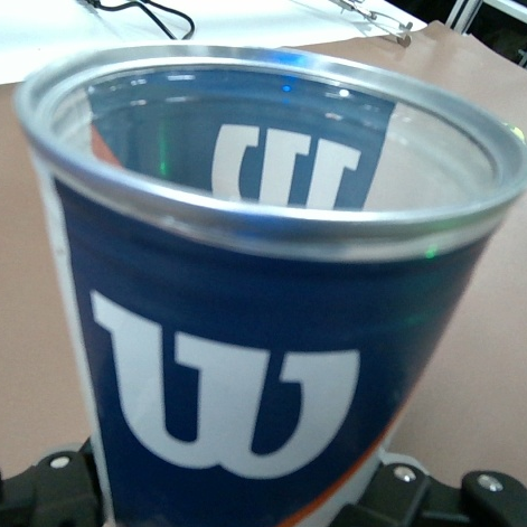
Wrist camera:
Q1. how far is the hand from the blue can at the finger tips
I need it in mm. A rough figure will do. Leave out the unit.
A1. 122

